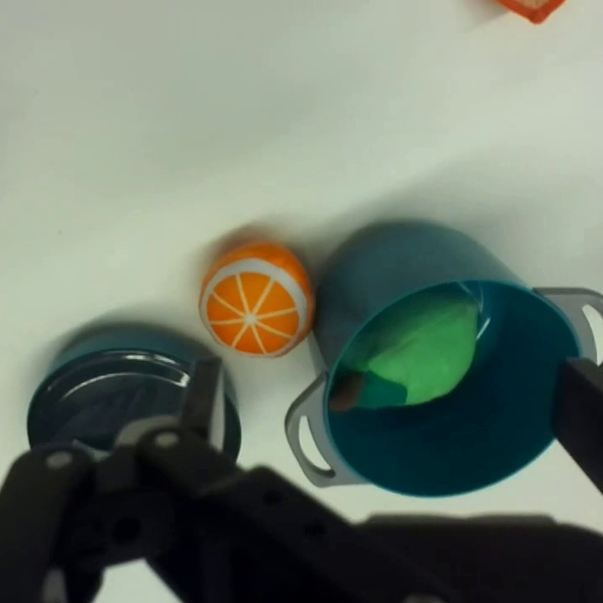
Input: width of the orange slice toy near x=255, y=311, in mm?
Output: 54
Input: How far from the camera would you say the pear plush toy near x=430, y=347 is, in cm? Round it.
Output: 28
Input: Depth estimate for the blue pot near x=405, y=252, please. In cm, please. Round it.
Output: 28
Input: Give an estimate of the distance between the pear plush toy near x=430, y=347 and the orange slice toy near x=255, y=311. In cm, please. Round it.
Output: 8
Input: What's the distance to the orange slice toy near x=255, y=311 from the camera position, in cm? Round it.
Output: 28
